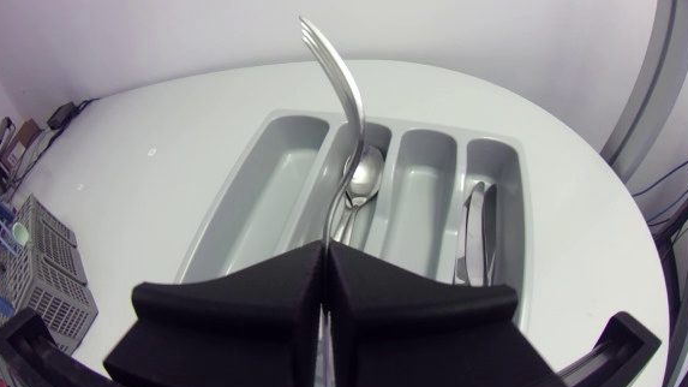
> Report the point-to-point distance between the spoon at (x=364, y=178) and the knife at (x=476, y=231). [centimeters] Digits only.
12.5
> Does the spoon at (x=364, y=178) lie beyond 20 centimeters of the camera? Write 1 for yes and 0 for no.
1
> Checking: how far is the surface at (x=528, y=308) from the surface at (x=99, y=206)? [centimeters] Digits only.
60.2
